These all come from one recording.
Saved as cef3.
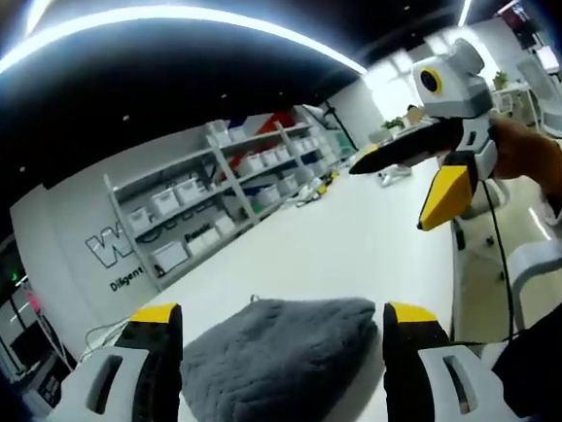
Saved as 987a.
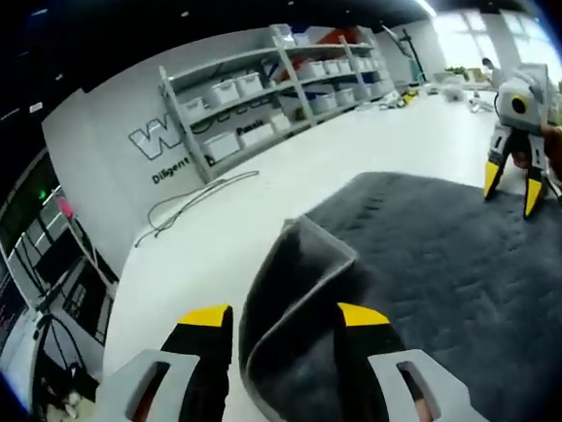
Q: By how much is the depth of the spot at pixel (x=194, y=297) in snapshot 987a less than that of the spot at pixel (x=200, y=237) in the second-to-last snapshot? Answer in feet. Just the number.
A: 7.4
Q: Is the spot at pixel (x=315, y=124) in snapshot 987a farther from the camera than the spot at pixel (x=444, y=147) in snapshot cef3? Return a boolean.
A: true
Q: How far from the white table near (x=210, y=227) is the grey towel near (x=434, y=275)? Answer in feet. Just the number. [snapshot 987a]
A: 1.5
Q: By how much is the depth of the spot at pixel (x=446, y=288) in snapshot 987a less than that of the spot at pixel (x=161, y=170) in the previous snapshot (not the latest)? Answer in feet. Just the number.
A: 6.8
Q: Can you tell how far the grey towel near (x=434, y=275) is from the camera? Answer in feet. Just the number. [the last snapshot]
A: 0.4
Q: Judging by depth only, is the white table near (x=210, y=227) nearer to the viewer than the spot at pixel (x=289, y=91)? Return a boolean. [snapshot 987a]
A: true
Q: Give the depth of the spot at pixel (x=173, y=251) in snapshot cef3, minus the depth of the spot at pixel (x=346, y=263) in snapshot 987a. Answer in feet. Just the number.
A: 6.8
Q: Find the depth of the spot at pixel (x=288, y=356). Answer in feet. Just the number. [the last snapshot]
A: 0.4
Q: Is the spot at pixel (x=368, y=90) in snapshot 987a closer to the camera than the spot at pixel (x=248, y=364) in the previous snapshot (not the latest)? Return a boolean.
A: false
